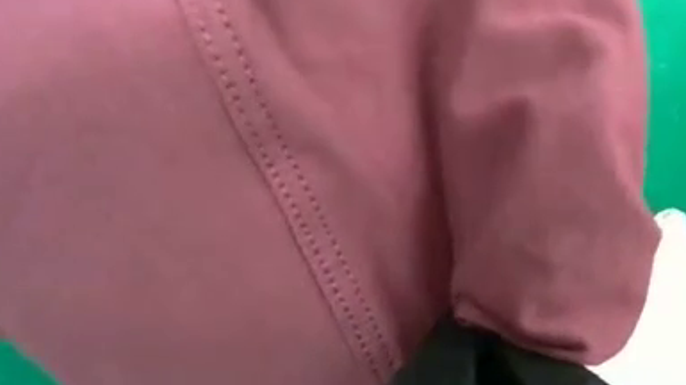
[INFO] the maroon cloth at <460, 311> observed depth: 9.4 cm
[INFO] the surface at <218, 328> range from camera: 11.1 cm
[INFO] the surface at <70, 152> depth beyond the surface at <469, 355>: 2.9 cm
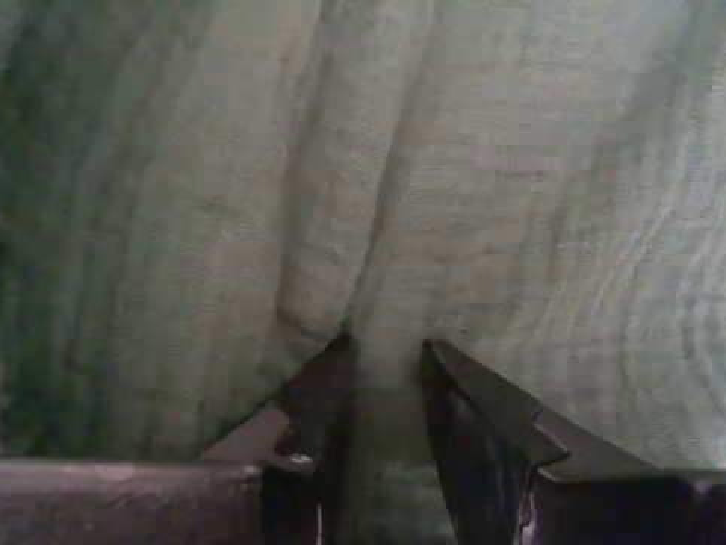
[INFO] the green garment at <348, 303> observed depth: 10.6 cm
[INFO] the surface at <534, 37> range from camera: 11.2 cm
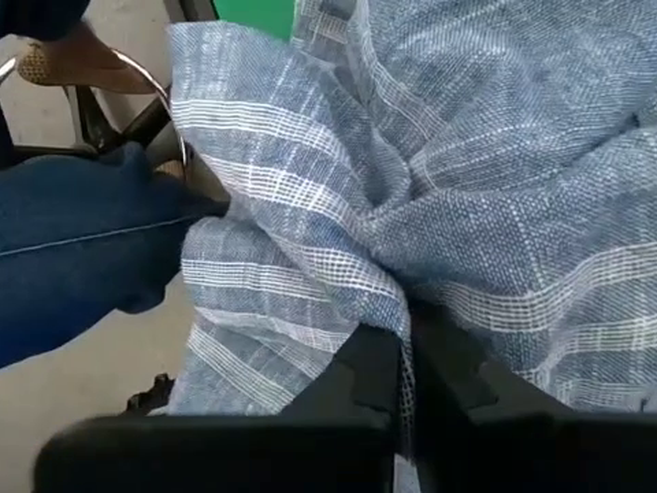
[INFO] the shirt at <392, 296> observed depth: 8.7 cm
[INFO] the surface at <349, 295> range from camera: 8.8 cm
